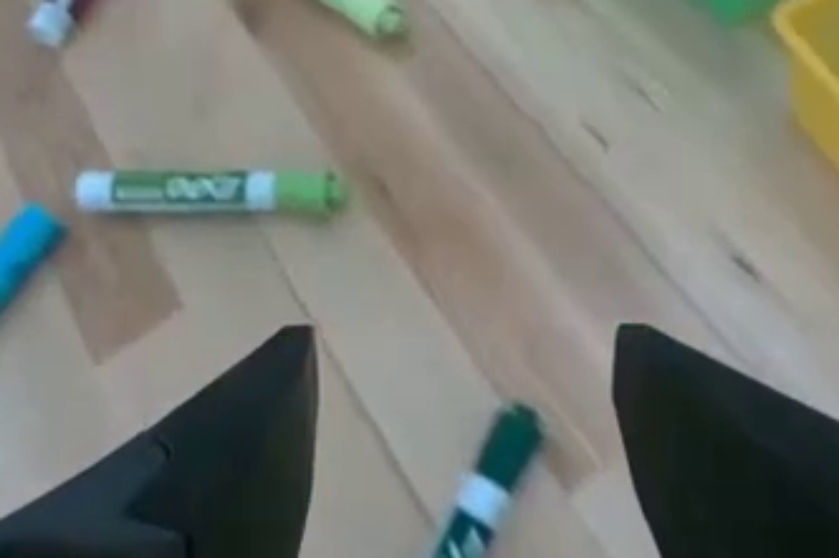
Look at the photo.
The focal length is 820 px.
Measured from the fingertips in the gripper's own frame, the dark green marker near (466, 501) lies 1.6 cm right, 13.3 cm down and 12.9 cm forward.
